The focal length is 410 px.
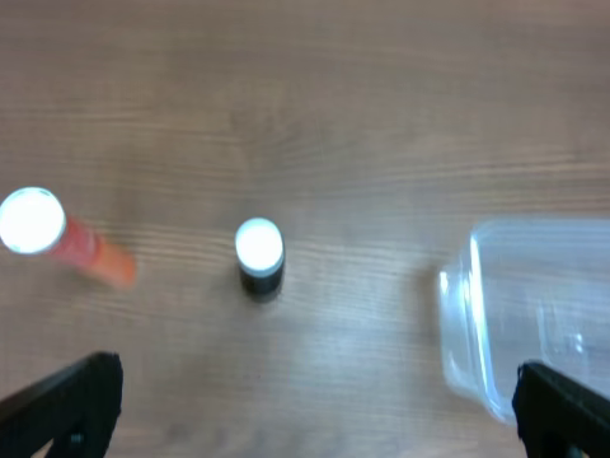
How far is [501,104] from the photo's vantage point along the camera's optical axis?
1.420 ft

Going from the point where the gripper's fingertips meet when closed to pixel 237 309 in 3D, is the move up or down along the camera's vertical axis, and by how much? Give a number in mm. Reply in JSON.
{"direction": "down", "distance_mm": 35}

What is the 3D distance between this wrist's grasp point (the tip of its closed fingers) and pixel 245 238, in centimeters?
17.4

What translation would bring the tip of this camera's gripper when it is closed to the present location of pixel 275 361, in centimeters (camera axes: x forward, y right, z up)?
(24.9, -2.6, -7.6)

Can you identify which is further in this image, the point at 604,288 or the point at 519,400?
the point at 604,288

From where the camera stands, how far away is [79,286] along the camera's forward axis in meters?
0.357

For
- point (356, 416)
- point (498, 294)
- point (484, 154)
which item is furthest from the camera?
point (484, 154)

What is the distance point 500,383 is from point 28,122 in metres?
0.496

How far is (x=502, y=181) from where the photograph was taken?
0.405m

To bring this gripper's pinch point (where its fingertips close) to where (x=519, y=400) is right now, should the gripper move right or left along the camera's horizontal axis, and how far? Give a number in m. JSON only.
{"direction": "right", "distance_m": 0.047}

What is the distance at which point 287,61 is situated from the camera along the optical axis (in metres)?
0.438

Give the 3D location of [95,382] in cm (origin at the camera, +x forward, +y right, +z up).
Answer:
(8.6, -4.3, -3.2)

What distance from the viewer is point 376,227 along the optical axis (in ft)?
1.261

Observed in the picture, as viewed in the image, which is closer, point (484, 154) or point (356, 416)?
point (356, 416)

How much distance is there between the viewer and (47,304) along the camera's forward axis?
1.152 feet

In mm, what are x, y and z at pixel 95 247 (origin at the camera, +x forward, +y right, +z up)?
(284, -142, -13)

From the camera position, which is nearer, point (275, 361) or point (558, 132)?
point (275, 361)

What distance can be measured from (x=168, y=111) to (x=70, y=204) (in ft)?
0.415

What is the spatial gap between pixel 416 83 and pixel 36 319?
1.385ft

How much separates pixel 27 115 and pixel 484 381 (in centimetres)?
46.1

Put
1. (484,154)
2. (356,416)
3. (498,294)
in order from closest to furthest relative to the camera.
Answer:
(356,416), (498,294), (484,154)

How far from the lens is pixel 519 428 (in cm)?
9.2

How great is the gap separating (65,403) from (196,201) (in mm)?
319

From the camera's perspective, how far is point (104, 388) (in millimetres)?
89

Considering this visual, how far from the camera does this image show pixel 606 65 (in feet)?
1.494

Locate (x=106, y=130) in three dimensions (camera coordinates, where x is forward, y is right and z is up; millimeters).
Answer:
(404, -192, 95)

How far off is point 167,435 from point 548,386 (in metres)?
0.317
